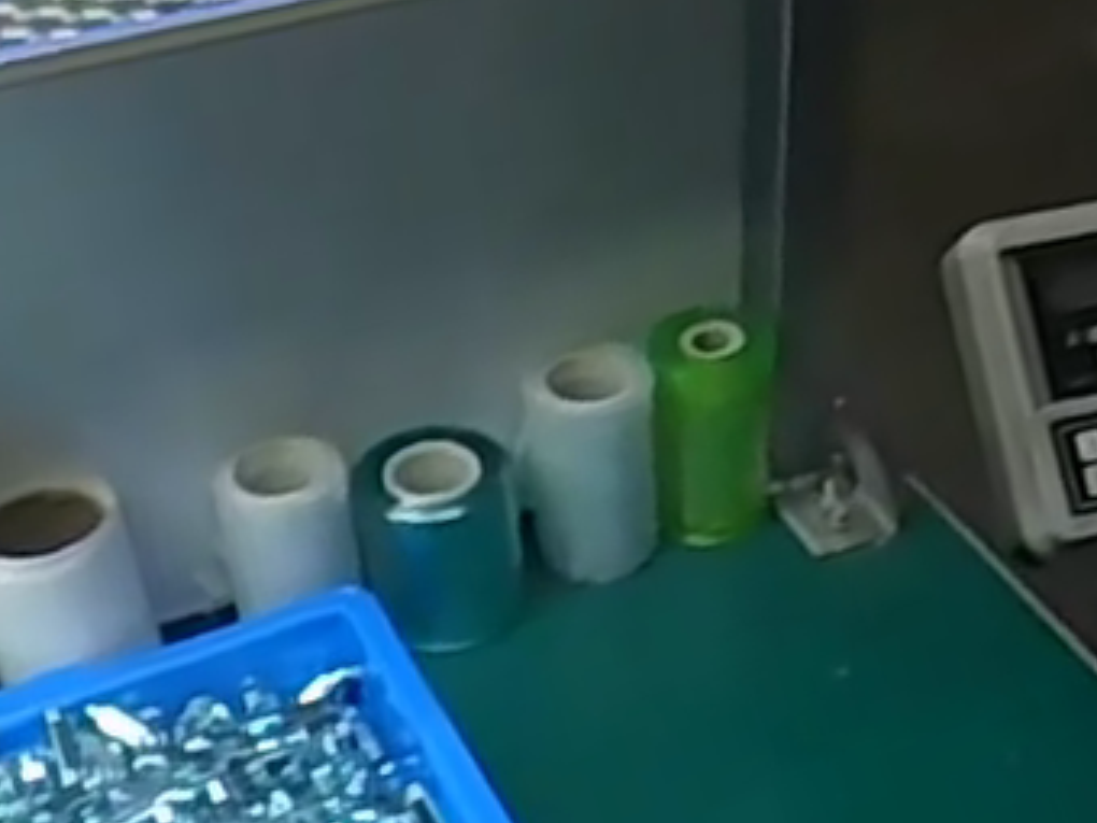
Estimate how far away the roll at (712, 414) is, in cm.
75.7
